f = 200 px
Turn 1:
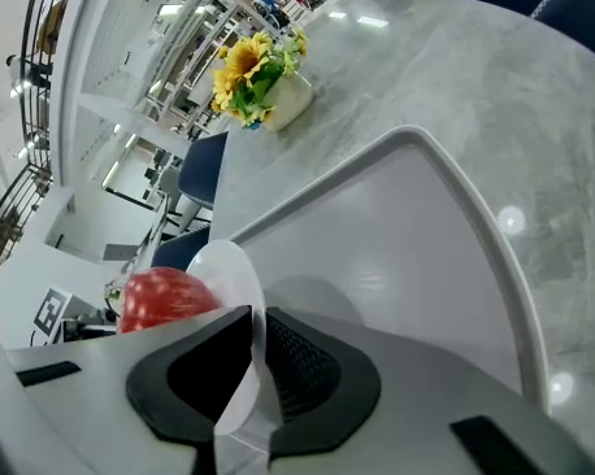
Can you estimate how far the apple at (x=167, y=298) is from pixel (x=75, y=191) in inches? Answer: approx. 204.0in
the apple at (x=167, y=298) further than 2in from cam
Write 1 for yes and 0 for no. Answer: 1
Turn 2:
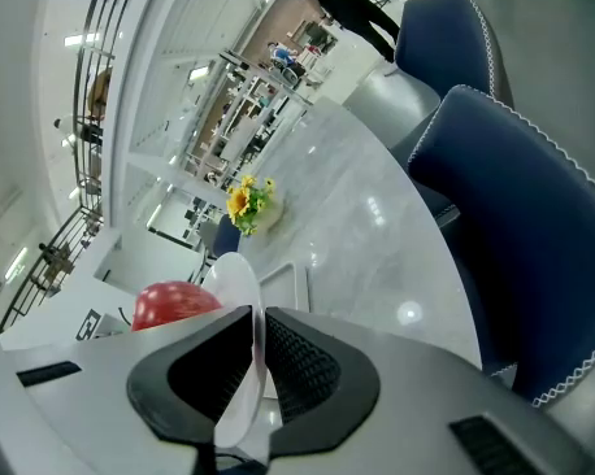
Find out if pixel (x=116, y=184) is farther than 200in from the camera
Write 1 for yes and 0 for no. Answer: 0
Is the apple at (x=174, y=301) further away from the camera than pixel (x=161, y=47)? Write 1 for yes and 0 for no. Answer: 0
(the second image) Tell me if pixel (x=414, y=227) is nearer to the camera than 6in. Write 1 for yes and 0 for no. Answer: 0
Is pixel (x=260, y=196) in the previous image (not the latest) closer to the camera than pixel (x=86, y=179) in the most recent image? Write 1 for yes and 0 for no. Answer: 1
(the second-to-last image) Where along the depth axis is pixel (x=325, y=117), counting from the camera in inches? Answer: approx. 11.0in
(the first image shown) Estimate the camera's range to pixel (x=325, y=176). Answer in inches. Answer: approx. 8.1in
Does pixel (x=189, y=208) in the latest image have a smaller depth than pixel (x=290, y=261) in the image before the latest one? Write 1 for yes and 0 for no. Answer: 0
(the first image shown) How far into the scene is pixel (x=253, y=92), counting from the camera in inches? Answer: approx. 10.0in
